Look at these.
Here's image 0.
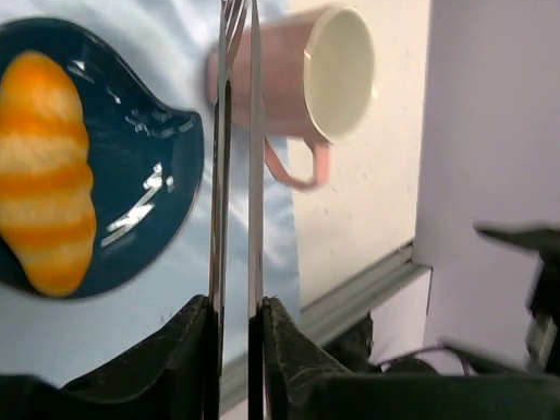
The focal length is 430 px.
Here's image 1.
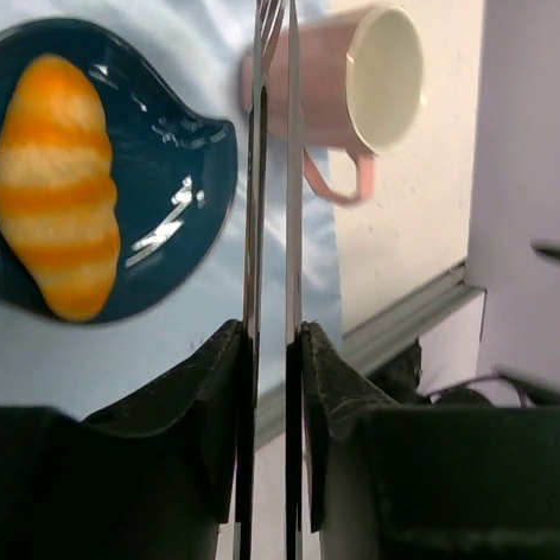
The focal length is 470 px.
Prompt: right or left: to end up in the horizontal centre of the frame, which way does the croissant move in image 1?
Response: Right

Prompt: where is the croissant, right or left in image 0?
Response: Left

